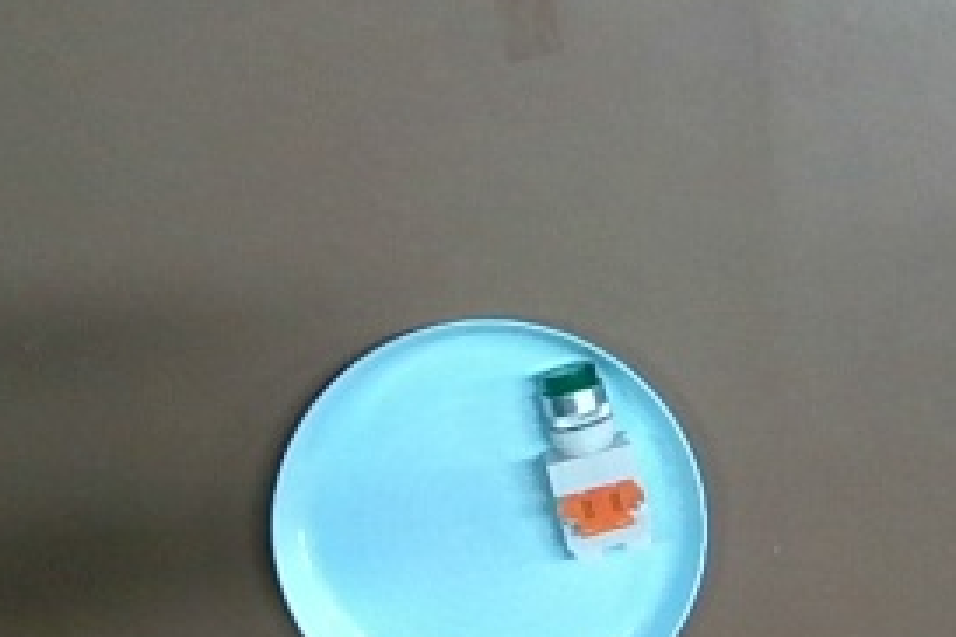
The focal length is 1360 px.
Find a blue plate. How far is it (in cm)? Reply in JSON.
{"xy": [432, 589], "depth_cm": 59.1}
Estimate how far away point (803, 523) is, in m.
0.595
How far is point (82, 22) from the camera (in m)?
0.553
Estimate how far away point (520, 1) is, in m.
0.557
